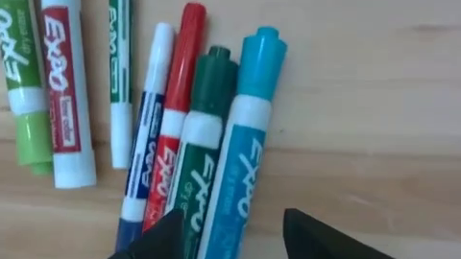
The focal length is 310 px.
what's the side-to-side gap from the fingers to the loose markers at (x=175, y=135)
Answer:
Left 2.4 cm
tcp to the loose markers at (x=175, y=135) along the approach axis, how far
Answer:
3.7 cm
